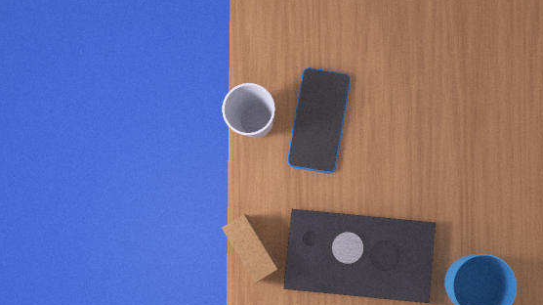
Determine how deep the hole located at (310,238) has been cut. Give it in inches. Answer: 0.4
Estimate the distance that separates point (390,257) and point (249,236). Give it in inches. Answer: 8.2
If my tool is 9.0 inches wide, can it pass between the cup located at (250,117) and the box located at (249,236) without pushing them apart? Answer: No
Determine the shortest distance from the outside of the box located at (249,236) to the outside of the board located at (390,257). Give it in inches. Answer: 0.3
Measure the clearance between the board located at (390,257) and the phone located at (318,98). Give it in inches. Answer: 2.3
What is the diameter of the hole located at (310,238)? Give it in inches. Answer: 0.9
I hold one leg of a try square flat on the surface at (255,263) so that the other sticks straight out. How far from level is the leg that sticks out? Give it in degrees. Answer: 90
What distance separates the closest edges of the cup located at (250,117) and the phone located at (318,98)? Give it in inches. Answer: 1.2
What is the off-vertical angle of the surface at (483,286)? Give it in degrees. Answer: 90
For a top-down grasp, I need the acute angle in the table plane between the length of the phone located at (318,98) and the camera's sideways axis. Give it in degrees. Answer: 80
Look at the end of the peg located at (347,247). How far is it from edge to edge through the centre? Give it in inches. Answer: 1.8
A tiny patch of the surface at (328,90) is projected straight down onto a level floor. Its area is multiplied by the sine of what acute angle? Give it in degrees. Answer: 90
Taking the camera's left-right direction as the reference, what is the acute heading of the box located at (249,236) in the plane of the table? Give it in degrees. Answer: 59
